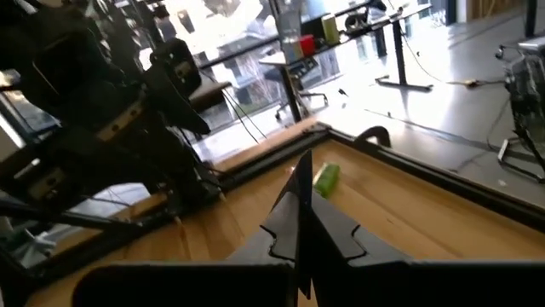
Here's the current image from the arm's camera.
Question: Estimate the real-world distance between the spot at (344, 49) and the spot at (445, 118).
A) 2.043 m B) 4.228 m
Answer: A) 2.043 m

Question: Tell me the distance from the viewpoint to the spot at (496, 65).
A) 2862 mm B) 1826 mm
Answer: A) 2862 mm

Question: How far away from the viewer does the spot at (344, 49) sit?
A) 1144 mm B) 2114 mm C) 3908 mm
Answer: C) 3908 mm

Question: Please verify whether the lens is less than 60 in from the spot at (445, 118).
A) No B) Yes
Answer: A) No

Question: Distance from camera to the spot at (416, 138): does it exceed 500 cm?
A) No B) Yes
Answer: A) No

